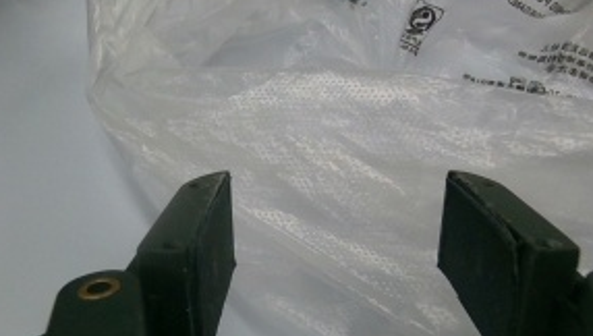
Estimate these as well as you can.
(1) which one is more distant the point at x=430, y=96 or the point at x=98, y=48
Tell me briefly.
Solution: Looks like the point at x=98, y=48.
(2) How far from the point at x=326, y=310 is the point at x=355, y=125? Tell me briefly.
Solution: Around 0.058 meters.
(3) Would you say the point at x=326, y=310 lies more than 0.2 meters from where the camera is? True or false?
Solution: false
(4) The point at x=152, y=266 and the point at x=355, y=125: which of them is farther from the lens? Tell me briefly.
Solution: Farther: the point at x=355, y=125
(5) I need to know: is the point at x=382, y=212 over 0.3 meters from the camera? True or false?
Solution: false
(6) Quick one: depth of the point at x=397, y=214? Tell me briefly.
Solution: Close to 0.123 meters.
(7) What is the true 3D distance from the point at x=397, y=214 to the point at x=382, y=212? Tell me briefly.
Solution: ~0.004 meters
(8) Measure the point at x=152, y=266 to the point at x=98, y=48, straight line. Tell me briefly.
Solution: 0.117 meters or so.
